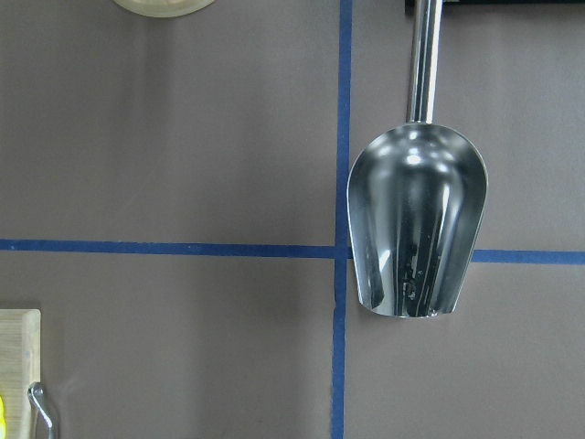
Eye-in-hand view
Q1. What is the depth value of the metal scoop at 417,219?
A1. 31.4 centimeters

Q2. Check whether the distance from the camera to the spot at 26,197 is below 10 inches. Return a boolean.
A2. False

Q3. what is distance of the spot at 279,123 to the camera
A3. 35.6 centimeters

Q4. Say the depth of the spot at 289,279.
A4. 34.9 centimeters

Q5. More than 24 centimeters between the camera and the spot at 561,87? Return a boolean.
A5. True

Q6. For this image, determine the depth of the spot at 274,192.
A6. 35.4 centimeters

